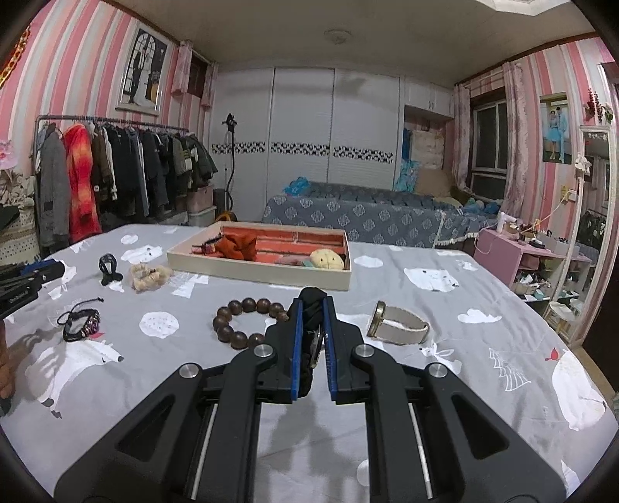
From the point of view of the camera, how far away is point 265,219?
5.333ft

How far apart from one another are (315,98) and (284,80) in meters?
0.568

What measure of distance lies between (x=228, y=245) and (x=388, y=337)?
0.300m

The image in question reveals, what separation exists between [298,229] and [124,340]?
467mm

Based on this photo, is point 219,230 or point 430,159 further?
point 430,159

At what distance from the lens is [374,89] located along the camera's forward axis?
295.3 centimetres

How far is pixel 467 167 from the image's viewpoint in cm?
272.6

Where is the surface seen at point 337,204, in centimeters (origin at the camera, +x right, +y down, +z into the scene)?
(18.8, -27.7, 158.0)

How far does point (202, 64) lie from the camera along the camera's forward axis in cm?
262.9

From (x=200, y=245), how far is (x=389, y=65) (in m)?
3.781

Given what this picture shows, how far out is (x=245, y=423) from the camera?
4.2 cm

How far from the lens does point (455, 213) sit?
1670 mm

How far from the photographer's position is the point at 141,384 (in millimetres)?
154

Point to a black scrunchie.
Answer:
(311, 309)

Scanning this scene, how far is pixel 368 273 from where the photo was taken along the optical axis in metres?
0.429

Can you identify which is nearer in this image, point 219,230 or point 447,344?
point 447,344

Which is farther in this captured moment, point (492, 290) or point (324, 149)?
point (324, 149)

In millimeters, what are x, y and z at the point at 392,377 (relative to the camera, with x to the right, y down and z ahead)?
(24, 37, 58)
